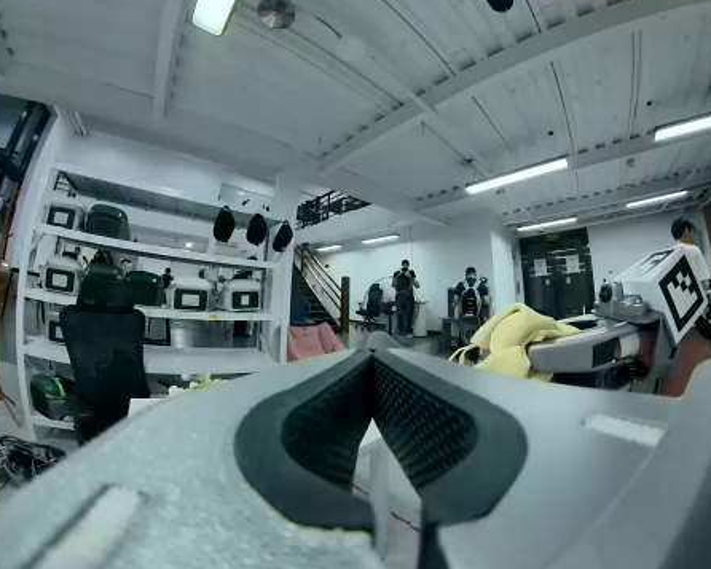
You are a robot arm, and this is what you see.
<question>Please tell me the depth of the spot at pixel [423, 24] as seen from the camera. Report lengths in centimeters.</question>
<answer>98.6 centimeters.</answer>
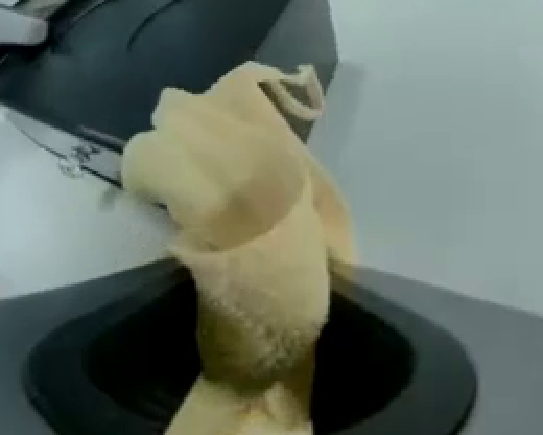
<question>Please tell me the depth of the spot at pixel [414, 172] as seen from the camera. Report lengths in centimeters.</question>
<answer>15.9 centimeters.</answer>
